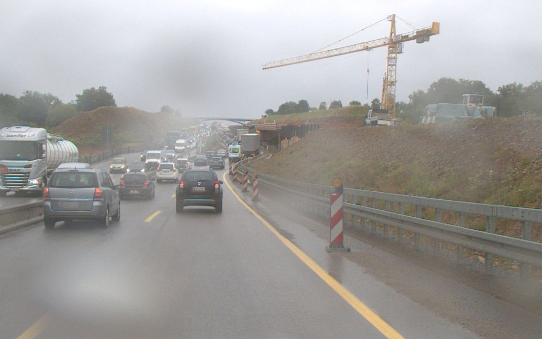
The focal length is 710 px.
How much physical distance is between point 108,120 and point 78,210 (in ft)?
7.81

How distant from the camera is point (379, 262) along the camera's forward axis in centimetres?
1489

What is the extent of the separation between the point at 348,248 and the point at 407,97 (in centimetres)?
326

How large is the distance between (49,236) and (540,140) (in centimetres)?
2009

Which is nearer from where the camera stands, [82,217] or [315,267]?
[315,267]

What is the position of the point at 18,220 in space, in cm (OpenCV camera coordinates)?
(-681, 130, 1886)

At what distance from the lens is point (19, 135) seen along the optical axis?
1508 inches

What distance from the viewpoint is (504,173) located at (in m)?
28.1

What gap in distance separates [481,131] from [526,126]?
4.54 m

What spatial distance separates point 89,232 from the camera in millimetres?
18117

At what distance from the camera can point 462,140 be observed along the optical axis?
1481 inches

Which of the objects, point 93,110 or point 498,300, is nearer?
point 498,300

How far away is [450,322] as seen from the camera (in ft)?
25.1

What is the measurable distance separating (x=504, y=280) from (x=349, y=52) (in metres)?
5.81

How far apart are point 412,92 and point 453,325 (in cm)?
793

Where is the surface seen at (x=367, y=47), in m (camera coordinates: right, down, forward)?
(2.00, -2.41, 14.93)

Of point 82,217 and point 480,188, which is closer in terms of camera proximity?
point 82,217

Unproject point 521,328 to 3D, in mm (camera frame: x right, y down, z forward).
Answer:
(2602, 1580, 7543)

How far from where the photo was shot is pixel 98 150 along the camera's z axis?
60.8 feet

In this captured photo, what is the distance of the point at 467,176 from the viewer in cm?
3027

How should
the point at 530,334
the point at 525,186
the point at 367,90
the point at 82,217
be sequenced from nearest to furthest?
the point at 530,334 → the point at 367,90 → the point at 82,217 → the point at 525,186

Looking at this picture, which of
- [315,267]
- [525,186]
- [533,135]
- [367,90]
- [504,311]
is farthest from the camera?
[533,135]

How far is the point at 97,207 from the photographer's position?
61.0 feet
